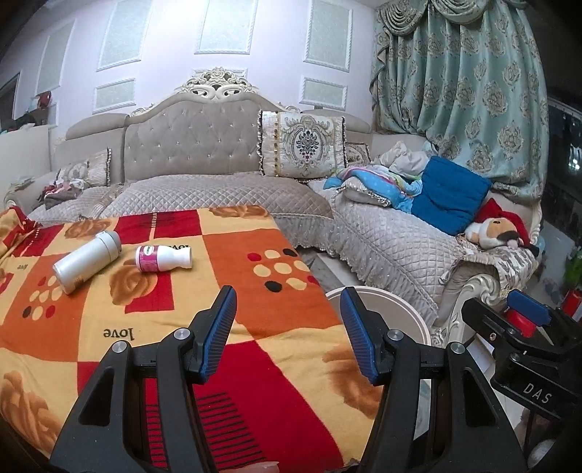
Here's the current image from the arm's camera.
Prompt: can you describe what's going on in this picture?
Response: it's a living room with a big grey quilted corner sofa, and a teal patterned curtain hangs on the right. in front is a surface covered with an orange and red patchwork cloth with paw prints, with a white cylinder and a pink and white bottle lying on it. black robot gripper parts reach in from the bottom and right.

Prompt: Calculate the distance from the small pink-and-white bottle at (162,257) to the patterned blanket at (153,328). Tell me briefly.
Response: Estimated: 13.8 centimeters.

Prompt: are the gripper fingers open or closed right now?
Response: they're open

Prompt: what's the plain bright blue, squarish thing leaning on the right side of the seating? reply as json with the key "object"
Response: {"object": "cushion"}

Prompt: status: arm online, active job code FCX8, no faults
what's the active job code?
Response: the active job code is FCX8.

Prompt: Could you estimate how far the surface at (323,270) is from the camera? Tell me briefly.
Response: About 128.5 centimeters.

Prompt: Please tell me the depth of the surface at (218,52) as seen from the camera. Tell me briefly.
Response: It's roughly 135.5 centimeters from the lens.

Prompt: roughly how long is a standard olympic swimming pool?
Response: an olympic swimming pool is 50 metres long.

